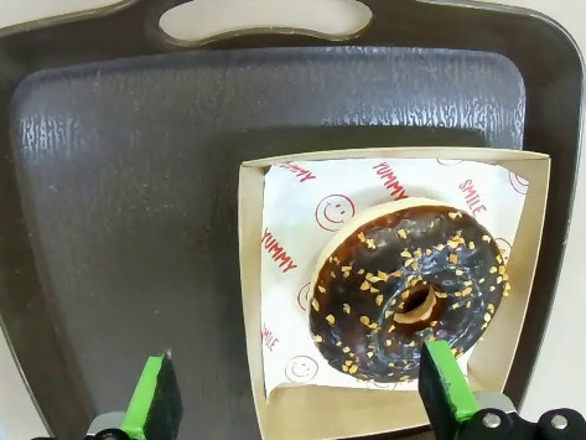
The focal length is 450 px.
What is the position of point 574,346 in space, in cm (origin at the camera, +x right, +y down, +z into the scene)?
(19.9, 9.1, 26.7)

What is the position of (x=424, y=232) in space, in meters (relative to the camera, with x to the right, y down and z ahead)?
(0.053, 0.005, 0.177)

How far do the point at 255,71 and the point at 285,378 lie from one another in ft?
0.489

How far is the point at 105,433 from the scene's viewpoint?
0.298 ft

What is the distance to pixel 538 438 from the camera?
0.296 ft

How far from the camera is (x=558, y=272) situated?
20.5 centimetres

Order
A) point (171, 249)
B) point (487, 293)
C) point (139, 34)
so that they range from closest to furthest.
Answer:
point (139, 34) → point (487, 293) → point (171, 249)

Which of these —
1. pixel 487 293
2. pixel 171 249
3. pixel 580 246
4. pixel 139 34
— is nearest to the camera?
pixel 139 34

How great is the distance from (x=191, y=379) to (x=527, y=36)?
0.248m

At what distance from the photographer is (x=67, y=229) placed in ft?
0.665

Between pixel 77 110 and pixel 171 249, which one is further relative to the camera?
pixel 171 249

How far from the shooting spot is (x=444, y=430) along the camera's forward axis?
109mm

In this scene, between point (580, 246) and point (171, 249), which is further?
point (580, 246)

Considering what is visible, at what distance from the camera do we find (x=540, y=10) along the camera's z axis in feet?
0.615

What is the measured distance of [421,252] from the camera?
0.177 metres

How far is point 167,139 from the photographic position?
0.193 meters

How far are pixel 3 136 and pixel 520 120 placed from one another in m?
0.253

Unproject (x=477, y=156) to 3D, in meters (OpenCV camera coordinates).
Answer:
(0.077, -0.027, 0.177)

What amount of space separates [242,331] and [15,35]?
0.179 m

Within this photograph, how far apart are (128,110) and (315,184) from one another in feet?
0.292

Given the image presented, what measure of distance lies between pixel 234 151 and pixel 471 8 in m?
0.121

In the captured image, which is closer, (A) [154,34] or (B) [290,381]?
(A) [154,34]

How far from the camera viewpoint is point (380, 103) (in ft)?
0.642
